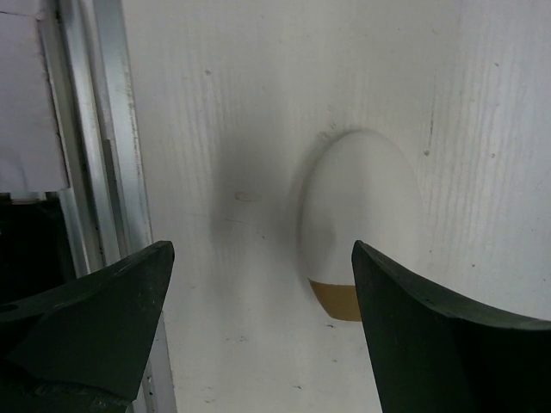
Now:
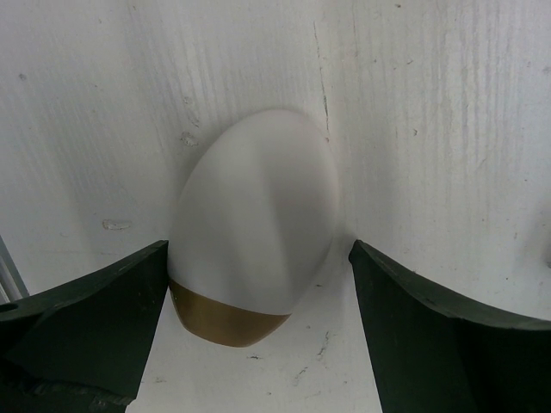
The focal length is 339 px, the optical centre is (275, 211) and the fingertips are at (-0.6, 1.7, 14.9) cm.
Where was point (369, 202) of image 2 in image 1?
[449, 205]
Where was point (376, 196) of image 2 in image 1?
[455, 201]
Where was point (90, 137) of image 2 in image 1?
[247, 125]
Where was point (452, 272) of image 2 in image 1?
[502, 269]
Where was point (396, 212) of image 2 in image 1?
[468, 216]
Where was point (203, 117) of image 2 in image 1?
[339, 122]
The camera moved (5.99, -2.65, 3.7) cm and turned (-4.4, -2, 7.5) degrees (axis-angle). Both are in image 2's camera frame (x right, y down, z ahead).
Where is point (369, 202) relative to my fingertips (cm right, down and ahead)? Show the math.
Match in image 1: (449, 205)
Lens distortion: small
With the camera's turn undone = (449, 205) rotated by (4.4, 2, -7.5) degrees = (461, 154)
Parallax in x = 461 − 369 = 92 px
Pixels from centre = 461 − 275 = 186 px
Depth = (focal length × move right − pixels from centre × move ahead) ÷ parallax = (339 × 5.99 − 186 × 3.7) ÷ 92 = (2030.61 − 688.2) ÷ 92 = 1342.41 ÷ 92 = 14.6 cm
Right of the camera = (x − centre x) × depth ÷ focal length = (369 − 275) × 14.6 ÷ 339 = 4.0 cm
Down from the camera = (y − centre y) × depth ÷ focal length = (202 − 211) × 14.6 ÷ 339 = -0.4 cm
From the fingertips = (right, down, depth) − fingertips = (4.0, -0.4, 14.6) − (-0.6, 1.7, 14.9) = (4.6, -2.1, -0.3) cm
Between the fingers? maybe
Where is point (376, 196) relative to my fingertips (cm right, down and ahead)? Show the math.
Match in image 1: (455, 201)
Lens distortion: small
With the camera's turn undone = (455, 201) rotated by (4.4, 2, -7.5) degrees = (467, 150)
Parallax in x = 467 − 376 = 91 px
Pixels from centre = 467 − 275 = 192 px
Depth = (focal length × move right − pixels from centre × move ahead) ÷ parallax = (339 × 5.99 − 192 × 3.7) ÷ 91 = (2030.61 − 710.4) ÷ 91 = 1320.21 ÷ 91 = 14.5 cm
Right of the camera = (x − centre x) × depth ÷ focal length = (376 − 275) × 14.5 ÷ 339 = 4.3 cm
Down from the camera = (y − centre y) × depth ÷ focal length = (196 − 211) × 14.5 ÷ 339 = -0.6 cm
From the fingertips = (right, down, depth) − fingertips = (4.3, -0.6, 14.5) − (-0.6, 1.7, 14.9) = (4.9, -2.3, -0.4) cm
Between the fingers? no
